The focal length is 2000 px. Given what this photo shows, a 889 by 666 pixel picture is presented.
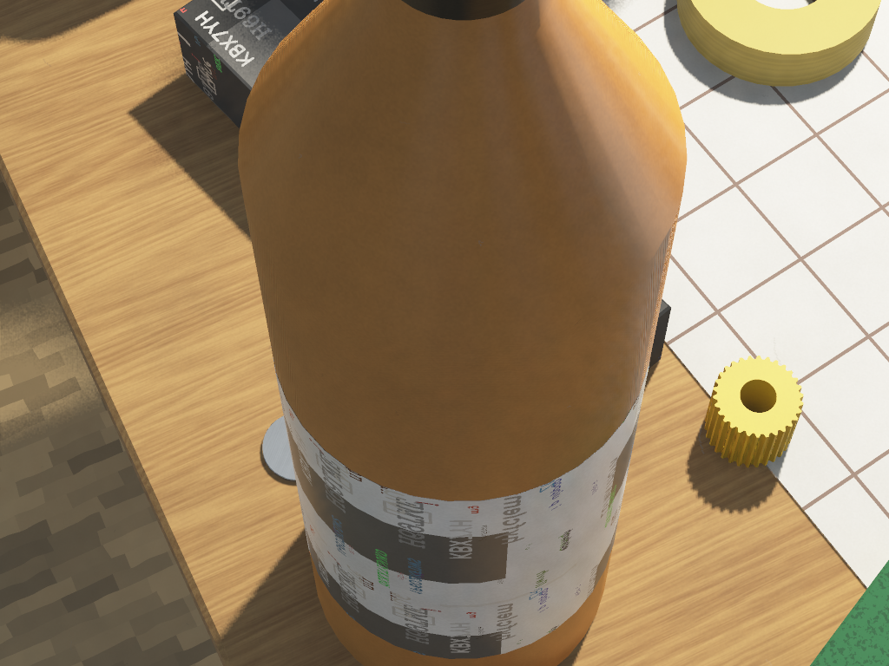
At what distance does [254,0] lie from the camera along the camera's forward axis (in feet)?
2.12

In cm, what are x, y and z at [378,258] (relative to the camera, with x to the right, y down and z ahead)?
(-1.2, -1.4, 36.5)

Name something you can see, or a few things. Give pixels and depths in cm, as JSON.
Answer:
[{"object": "gear", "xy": [754, 411], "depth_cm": 61.9}]

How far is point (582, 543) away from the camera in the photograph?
0.50 metres

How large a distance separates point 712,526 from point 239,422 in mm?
149

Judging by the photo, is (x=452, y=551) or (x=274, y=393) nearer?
(x=452, y=551)

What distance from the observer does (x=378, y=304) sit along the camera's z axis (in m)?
0.37

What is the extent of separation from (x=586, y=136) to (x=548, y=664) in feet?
0.83

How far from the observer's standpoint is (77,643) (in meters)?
1.35

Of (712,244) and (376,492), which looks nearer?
(376,492)

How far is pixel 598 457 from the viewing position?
452 mm

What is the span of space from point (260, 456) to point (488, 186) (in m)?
0.28

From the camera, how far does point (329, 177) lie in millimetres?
363

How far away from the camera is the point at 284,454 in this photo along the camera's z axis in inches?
24.14

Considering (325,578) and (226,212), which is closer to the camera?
(325,578)

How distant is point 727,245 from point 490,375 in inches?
10.89

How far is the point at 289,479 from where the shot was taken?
0.61 metres

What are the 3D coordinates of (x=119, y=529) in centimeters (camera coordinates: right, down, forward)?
(-22.5, 13.6, 138.5)
